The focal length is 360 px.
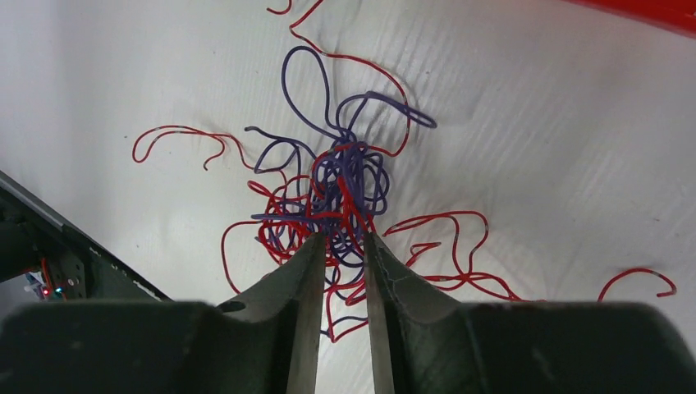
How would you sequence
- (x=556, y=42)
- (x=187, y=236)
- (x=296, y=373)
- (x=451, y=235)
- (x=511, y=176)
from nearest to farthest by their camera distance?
1. (x=296, y=373)
2. (x=556, y=42)
3. (x=511, y=176)
4. (x=451, y=235)
5. (x=187, y=236)

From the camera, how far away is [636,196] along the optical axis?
0.470 ft

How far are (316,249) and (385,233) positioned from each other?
87 millimetres

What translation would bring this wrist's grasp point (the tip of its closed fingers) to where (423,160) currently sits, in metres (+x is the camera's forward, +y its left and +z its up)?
(0.030, -0.041, 0.036)

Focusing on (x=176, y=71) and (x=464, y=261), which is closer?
(x=464, y=261)

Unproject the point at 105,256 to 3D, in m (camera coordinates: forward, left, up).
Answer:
(0.358, 0.245, -0.059)

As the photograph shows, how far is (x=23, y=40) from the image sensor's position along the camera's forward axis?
0.31 meters

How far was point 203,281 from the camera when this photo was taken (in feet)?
0.96

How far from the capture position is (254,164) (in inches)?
9.09

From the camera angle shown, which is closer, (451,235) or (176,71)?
(451,235)

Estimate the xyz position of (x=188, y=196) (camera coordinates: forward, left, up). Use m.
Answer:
(0.271, 0.121, 0.001)

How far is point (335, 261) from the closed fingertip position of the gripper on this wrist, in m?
0.06

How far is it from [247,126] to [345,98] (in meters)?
0.07

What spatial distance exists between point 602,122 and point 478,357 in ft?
0.49

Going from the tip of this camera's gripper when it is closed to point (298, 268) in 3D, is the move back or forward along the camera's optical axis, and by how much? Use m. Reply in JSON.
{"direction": "back", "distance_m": 0.048}

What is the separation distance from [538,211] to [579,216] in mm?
16

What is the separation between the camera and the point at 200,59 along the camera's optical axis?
22.5 cm

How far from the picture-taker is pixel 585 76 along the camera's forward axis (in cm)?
13.9

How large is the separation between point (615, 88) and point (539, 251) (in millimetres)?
76

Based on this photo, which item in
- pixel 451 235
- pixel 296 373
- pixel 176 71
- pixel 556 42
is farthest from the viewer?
pixel 176 71

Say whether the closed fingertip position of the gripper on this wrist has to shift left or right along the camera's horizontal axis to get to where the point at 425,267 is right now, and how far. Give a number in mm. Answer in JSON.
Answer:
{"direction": "right", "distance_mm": 45}

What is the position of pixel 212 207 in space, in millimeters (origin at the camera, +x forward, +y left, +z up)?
(261, 99, -7)

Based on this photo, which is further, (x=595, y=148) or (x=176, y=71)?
(x=176, y=71)

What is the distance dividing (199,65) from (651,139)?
239 mm

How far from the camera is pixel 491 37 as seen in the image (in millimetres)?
150

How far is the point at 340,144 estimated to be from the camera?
0.645ft

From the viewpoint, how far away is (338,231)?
0.633 feet
